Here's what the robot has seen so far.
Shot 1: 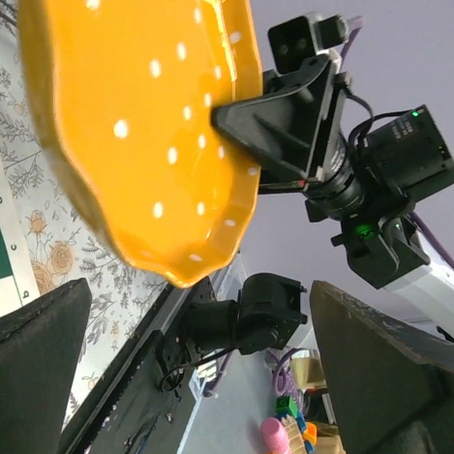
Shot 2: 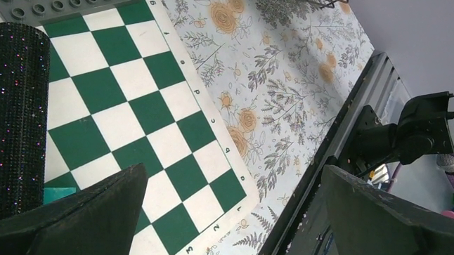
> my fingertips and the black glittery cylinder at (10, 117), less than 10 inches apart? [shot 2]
yes
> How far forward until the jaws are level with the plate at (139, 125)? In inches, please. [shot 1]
3.1 inches
